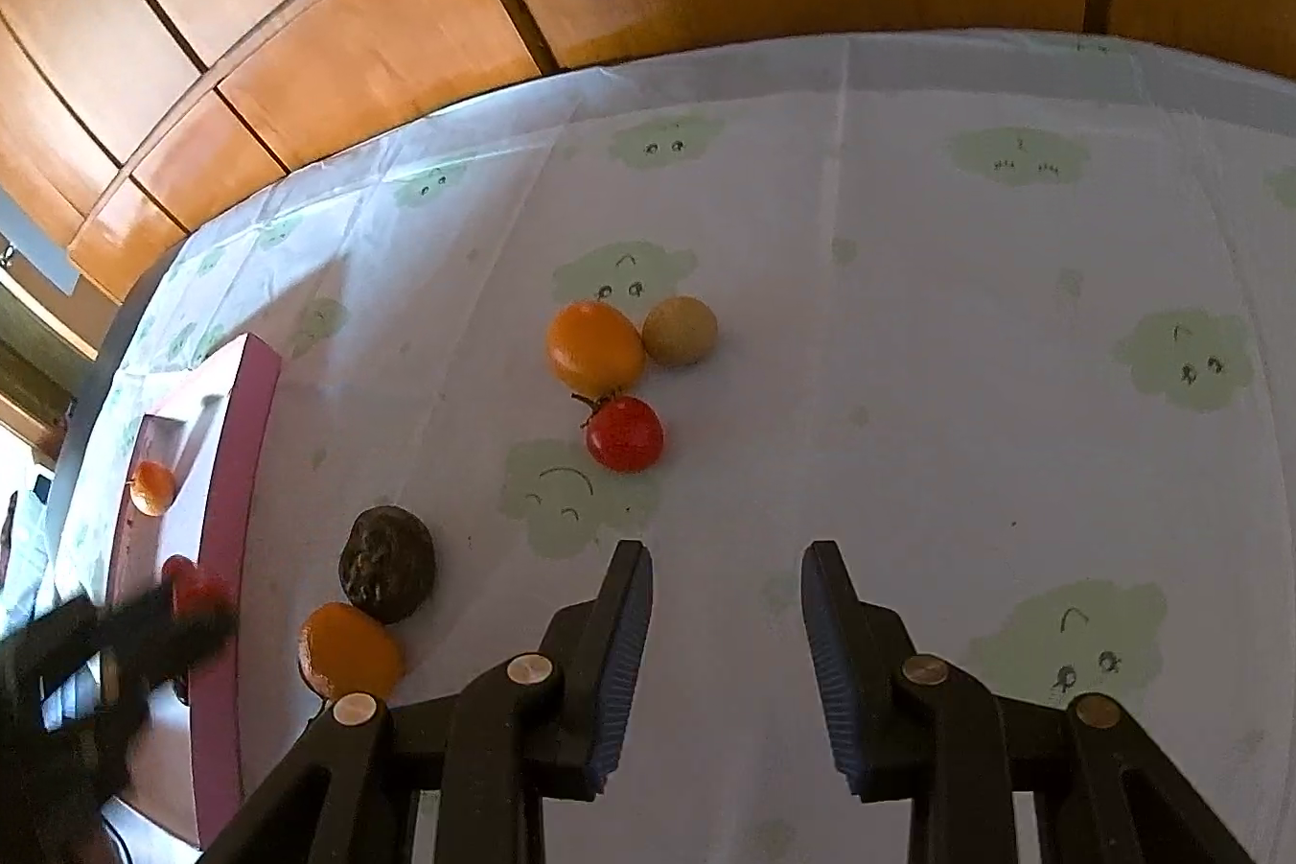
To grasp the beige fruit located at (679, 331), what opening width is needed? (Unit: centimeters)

3 centimeters

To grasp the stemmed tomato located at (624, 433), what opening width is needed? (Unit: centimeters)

3 centimeters

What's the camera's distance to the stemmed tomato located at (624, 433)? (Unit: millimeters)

191 millimeters

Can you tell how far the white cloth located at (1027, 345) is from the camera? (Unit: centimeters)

19 centimeters

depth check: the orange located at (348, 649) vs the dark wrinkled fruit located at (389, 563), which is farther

the dark wrinkled fruit

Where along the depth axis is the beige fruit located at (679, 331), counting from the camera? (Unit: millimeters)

205 millimeters

